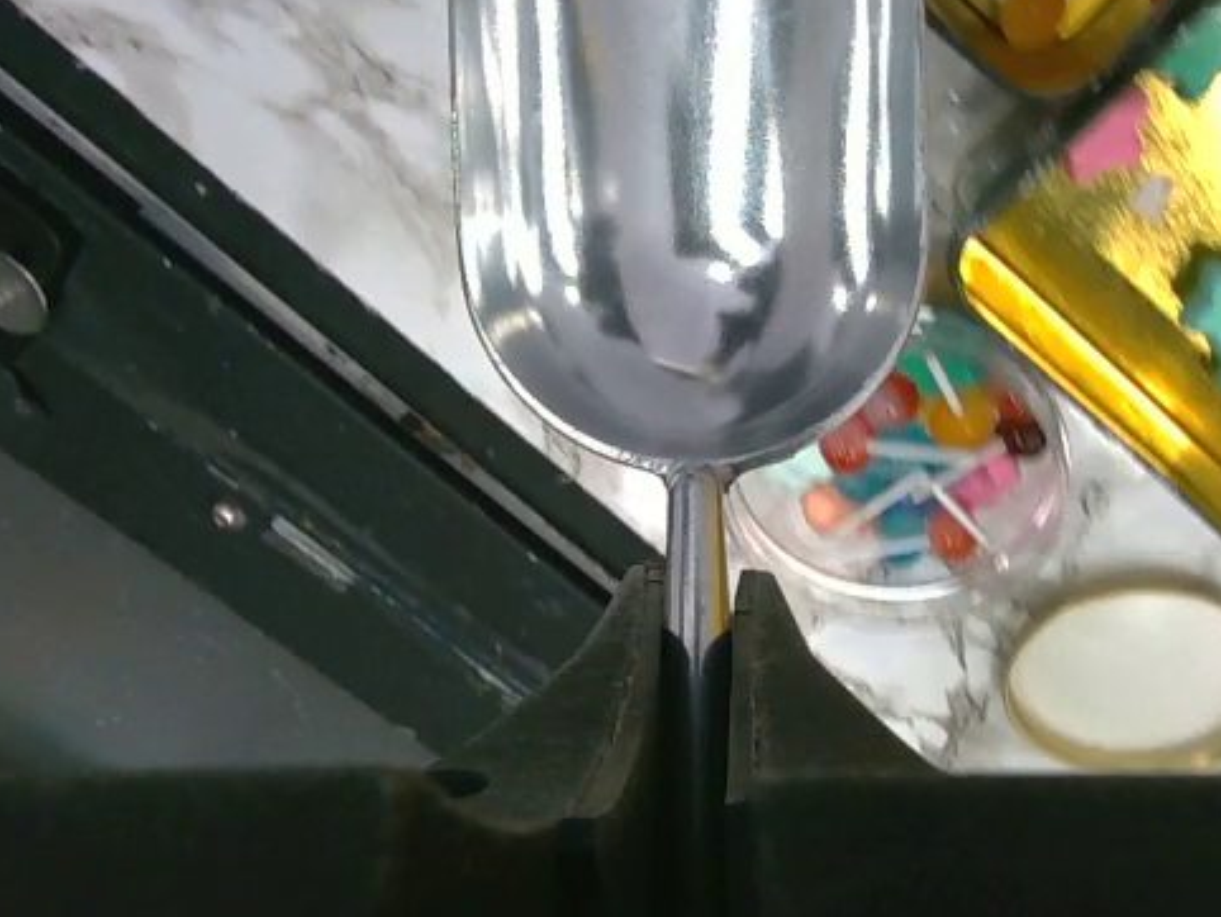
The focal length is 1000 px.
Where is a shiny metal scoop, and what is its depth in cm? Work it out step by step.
Location: (685, 21)
Endpoints: (463, 274), (922, 269)
Size in pixels = sqrt((922 - 463)**2 + (274 - 269)**2) = 459 px
Actual size ~ 5.5 cm
Depth = focal length * actual size / size in pixels = 1000 * 5.5 / 459 = 12.0 cm
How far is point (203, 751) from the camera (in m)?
0.456
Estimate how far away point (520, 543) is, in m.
0.349
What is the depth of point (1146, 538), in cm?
29.9
